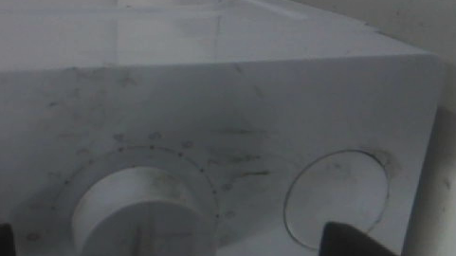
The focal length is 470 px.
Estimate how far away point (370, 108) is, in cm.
13.8
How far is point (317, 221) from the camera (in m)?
0.148
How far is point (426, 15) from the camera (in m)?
0.169
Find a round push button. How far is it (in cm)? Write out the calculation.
Location: (336, 196)
Opposite edges: (284, 215), (388, 178)
Size in the image = √((388 - 284)² + (215 - 178)²) = 110 px
Actual size ≈ 3.5 cm
Depth = focal length · actual size / size in the image = 470 · 3.5 / 110 = 15.0 cm
